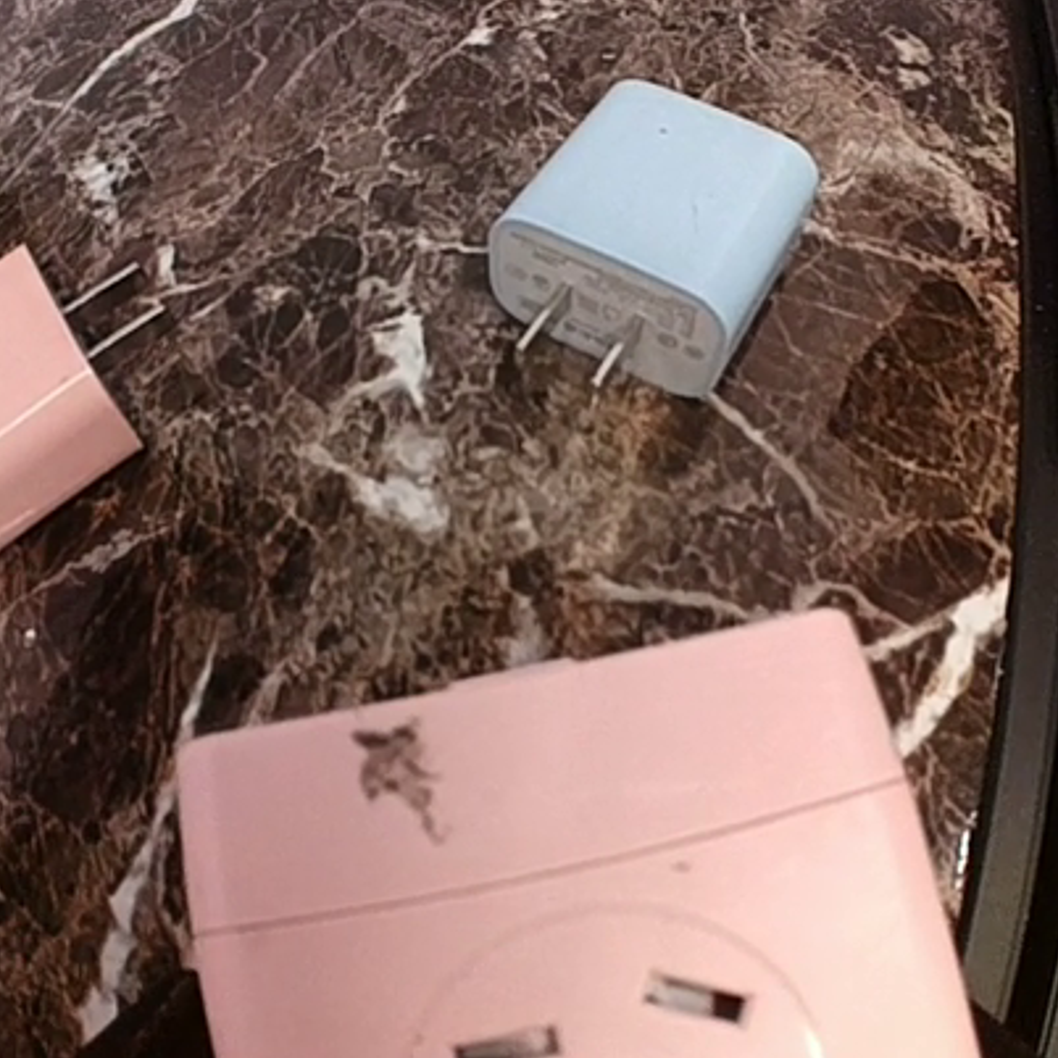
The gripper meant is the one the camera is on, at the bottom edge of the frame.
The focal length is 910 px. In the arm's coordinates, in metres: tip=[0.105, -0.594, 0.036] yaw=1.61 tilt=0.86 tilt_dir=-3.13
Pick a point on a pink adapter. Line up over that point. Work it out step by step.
Pink adapter: pixel (559, 885)
Where the gripper would land: (557, 1024)
Error right in the image: about 0.000 m
Error up in the image: about 0.014 m
Image right, in the arm's axes = (cos(yaw), sin(yaw)) = (cos(1.61), sin(1.61)) = (-0.039, 0.999)
Image up, in the arm's axes = (-sin(yaw), cos(yaw)) = (-0.999, -0.039)
Move = error right * image right + error up * image up = 0.000 * (-0.039, 0.999) + 0.014 * (-0.999, -0.039) = (-0.014, -0.001) m
New position = tip + move = (0.105, -0.594) + (-0.014, -0.001) = (0.091, -0.595) m
Length of the move = sqrt((-0.014)^2 + (-0.001)^2) = 0.014 m
Lined up before the move (within 0.02 m)? 0.014 < 0.02, so yes
